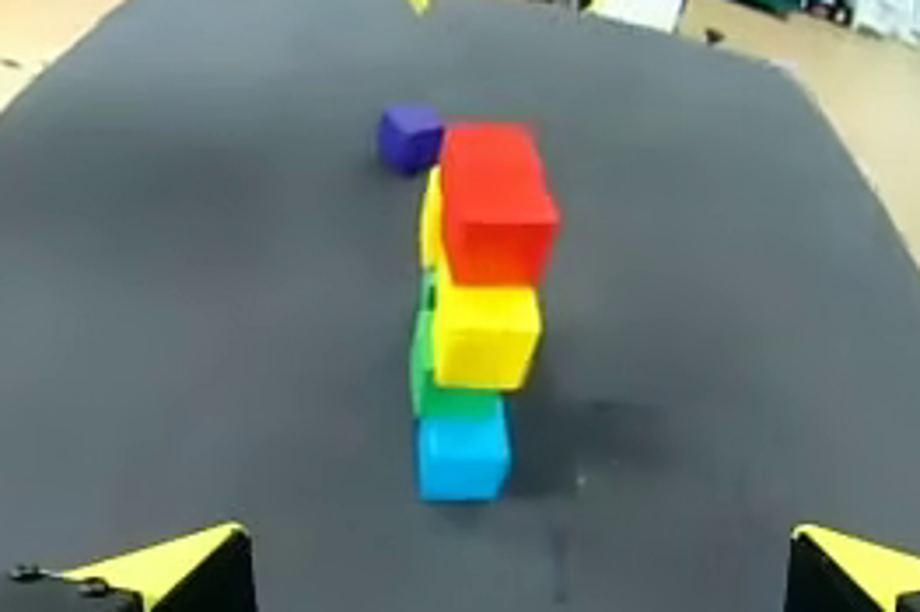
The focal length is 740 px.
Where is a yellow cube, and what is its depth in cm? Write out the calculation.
Pixel: (480, 323)
Opposite edges: (437, 319), (541, 329)
Size in the image = √((541 − 437)² + (329 − 319)²) = 104 px
Actual size ≈ 3.4 cm
Depth = focal length × actual size / size in the image = 740 × 3.4 / 104 = 24.2 cm
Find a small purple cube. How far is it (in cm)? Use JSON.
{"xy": [411, 131], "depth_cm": 43.3}
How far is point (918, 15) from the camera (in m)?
3.813
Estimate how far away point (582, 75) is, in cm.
61.8
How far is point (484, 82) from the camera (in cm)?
56.5
